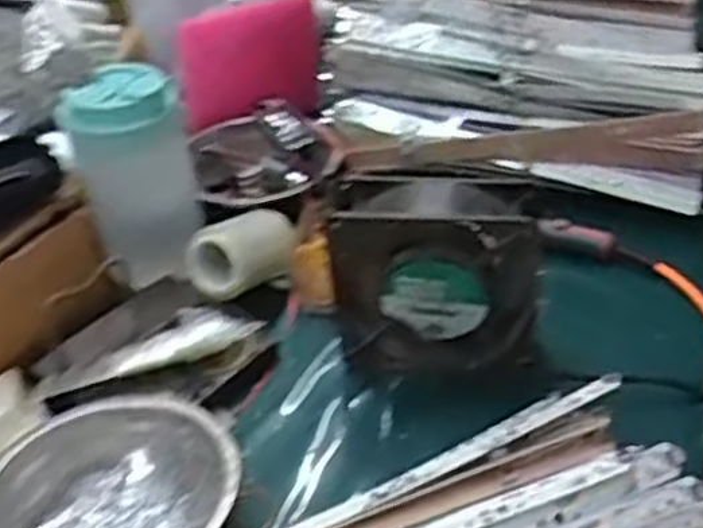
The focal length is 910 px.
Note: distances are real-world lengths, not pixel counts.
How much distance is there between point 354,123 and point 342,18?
0.280 feet

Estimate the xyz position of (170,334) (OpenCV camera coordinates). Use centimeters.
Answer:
(-10.8, 4.3, 56.0)

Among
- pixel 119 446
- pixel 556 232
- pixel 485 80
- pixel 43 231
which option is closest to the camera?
pixel 119 446

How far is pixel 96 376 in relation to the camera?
1.815 feet

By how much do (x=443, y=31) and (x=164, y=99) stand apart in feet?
0.801

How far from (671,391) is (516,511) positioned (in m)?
0.146

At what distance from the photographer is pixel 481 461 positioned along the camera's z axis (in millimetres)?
456

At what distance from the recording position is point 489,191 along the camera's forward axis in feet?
1.656

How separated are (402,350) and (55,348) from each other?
205mm

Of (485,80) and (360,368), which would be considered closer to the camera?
(360,368)

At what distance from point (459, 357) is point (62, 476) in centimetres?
23.1

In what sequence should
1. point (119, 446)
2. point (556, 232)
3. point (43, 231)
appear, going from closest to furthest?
point (119, 446), point (43, 231), point (556, 232)

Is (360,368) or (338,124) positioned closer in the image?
(360,368)

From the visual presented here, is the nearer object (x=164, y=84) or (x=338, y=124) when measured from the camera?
(x=164, y=84)

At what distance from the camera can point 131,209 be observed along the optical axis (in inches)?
24.49

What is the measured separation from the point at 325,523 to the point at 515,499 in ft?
0.306

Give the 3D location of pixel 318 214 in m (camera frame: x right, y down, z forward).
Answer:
(-0.023, -0.035, 0.650)

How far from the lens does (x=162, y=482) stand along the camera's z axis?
1.670 feet

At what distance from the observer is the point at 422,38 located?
0.716 meters

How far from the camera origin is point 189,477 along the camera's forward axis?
513 millimetres

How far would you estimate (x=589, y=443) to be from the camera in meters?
0.466

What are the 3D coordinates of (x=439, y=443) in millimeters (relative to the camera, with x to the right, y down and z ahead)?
(56, 115, 574)

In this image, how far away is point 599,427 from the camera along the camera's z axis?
18.59 inches
